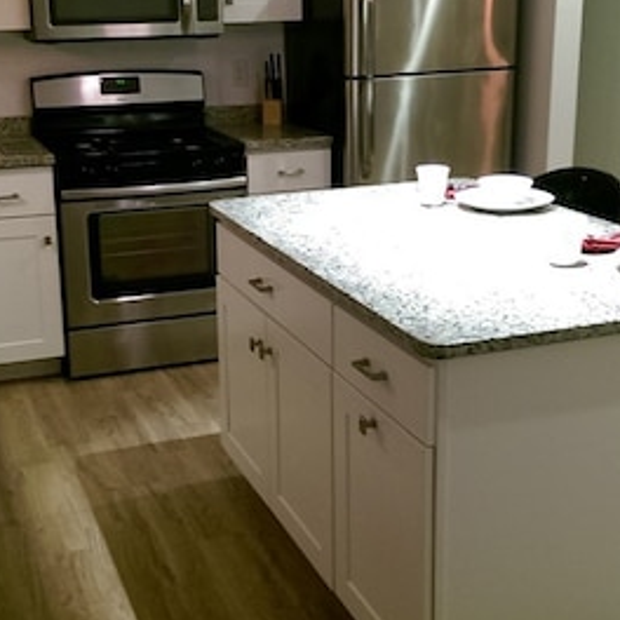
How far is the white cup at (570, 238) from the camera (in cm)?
232.6
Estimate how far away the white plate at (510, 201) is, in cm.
267.0
